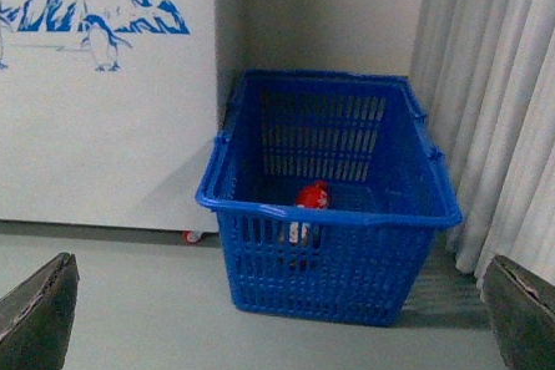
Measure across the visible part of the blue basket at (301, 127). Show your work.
Physical size ≈ 32.4 cm
Edges: (200, 187), (456, 206)
Size in pixels = √((456 − 200)² + (206 − 187)²) = 257 px
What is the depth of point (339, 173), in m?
1.06
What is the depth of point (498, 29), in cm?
71.5
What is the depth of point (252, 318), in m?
0.78
